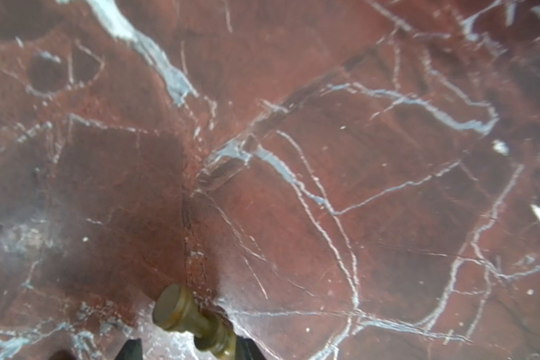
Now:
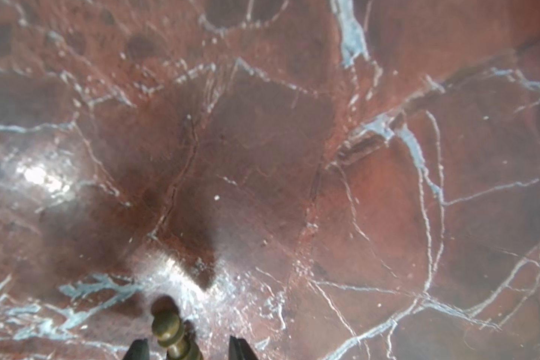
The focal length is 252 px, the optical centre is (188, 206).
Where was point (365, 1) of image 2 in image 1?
[177, 51]
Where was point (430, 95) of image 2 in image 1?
[274, 117]
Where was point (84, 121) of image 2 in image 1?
out of view
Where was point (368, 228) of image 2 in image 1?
[261, 248]
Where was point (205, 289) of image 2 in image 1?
[98, 334]
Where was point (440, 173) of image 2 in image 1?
[317, 184]
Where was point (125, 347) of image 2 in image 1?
out of view
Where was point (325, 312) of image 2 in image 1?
hidden
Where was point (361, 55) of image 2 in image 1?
[190, 93]
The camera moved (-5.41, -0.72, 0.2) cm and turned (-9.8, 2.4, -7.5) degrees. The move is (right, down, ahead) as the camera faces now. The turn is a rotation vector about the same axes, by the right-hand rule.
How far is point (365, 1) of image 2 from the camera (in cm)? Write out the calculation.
Same point in image 1: (177, 51)
Lens distortion: small, but non-square pixels can throw off triangulation
Estimated depth ≈ 7.7 cm
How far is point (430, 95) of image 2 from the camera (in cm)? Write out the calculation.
Same point in image 1: (274, 117)
Lens distortion: small, but non-square pixels can throw off triangulation
Estimated depth ≈ 9.3 cm
